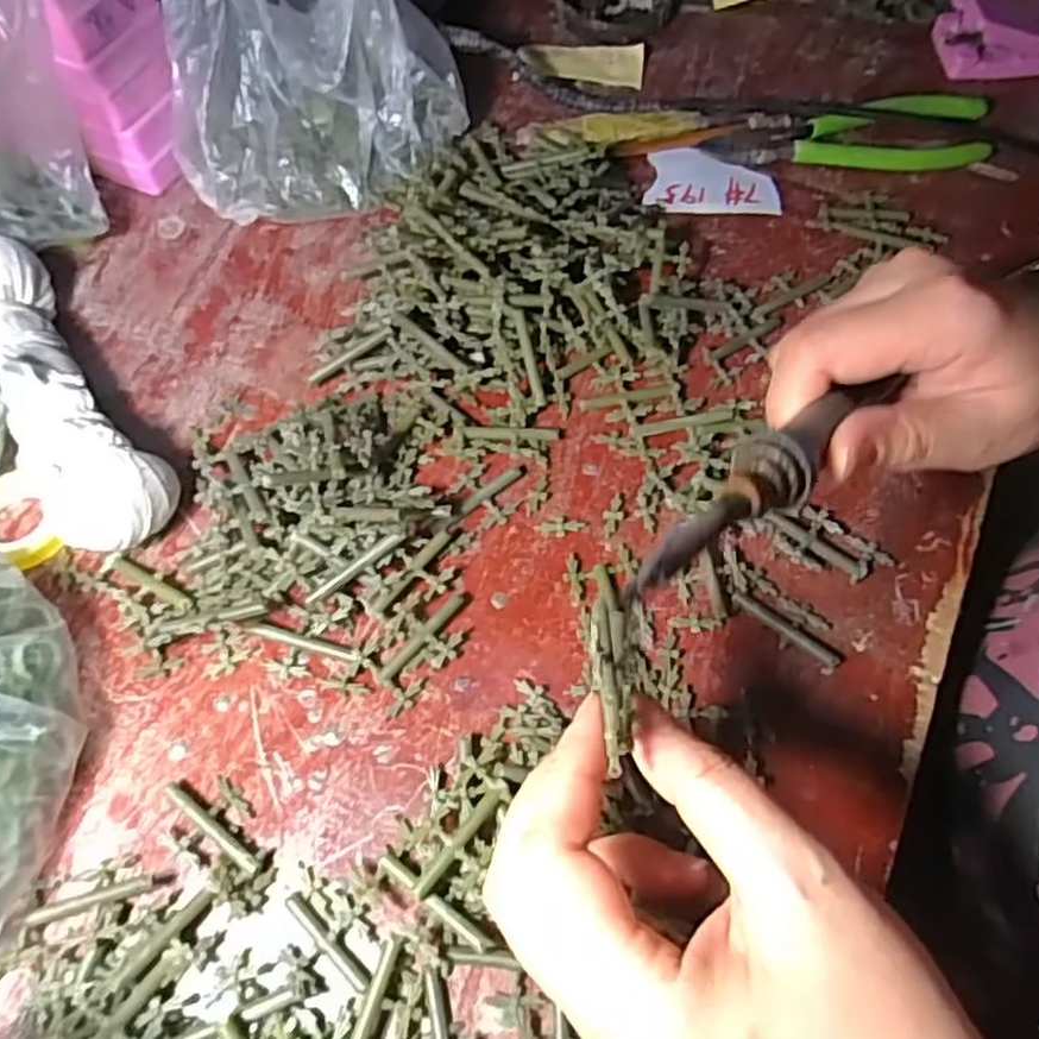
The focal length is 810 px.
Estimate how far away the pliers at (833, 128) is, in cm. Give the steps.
Edge pixels: (705, 143), (989, 143)
Real size parallel to the image plane ≈ 15.1 cm
Size in pixels = 989 - 705 = 284 px
Depth = focal length × real size / size in pixels = 810 × 15.1 / 284 = 43.1 cm
